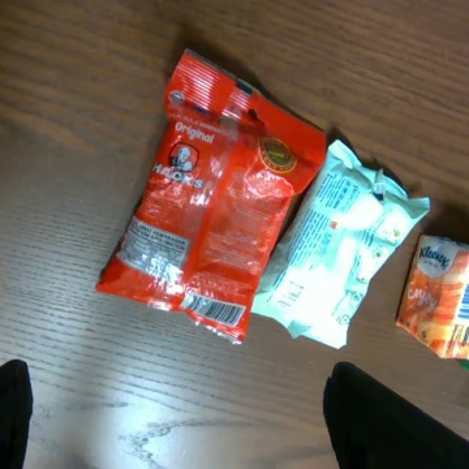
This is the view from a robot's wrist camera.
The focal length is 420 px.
Input: Looking at this frame, how far are the fingertips from the pale green packet? Reply in plain English.
Output: The distance separating the pale green packet from the fingertips is 22.9 cm.
Input: Right or left: which way to slide the gripper toward the red snack bag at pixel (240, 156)? Reply in plain English.
Output: With respect to the fingers, the red snack bag is located on the right.
Input: on the wrist cam picture how far up or down is the red snack bag from where the fingers aim
Reply in plain English.
Output: Aligning the fingers with the red snack bag, as seen in the wrist camera, takes a vertical move of 0.1 cm up.
Input: Along the gripper's forward direction, how far do the fingertips have left to the red snack bag? Reply in plain English.
Output: The fingertips would draw even with the red snack bag after a forward move of 18.3 cm.
